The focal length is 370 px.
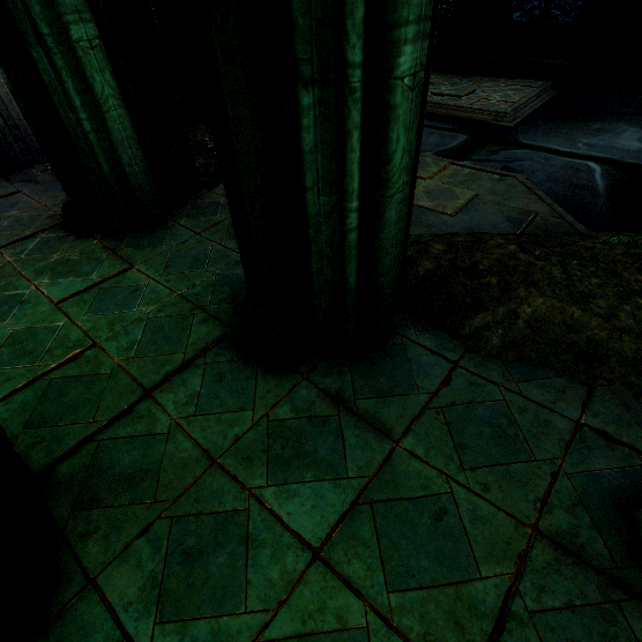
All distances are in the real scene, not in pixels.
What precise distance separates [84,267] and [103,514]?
2.72 m

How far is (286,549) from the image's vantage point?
1.92 metres

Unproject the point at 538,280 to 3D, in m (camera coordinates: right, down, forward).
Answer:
(1.81, -0.34, 3.07)

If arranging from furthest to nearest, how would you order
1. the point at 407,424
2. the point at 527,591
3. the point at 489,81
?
1. the point at 489,81
2. the point at 407,424
3. the point at 527,591

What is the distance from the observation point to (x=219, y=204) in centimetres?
482

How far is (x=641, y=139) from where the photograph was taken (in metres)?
7.10

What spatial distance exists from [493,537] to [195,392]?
2036 mm

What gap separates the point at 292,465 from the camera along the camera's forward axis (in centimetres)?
222

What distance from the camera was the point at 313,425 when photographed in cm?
241

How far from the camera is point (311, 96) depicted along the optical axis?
1685 millimetres

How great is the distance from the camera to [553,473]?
2140 millimetres

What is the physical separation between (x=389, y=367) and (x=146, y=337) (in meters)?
1.99

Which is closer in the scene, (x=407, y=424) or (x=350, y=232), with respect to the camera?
(x=350, y=232)

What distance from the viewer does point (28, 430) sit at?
2.50 metres

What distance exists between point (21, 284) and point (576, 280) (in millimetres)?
5212

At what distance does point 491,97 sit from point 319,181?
8.91m

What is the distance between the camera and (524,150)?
6.94 m

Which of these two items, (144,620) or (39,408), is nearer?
(144,620)

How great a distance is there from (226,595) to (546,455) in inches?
75.9

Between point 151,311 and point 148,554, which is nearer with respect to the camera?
point 148,554

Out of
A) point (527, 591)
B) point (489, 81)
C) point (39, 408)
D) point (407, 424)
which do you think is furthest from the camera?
point (489, 81)

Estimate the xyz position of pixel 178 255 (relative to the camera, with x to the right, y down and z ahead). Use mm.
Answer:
(-1538, -706, 3989)

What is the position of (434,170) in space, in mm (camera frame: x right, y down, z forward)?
(1747, -2311, 5648)
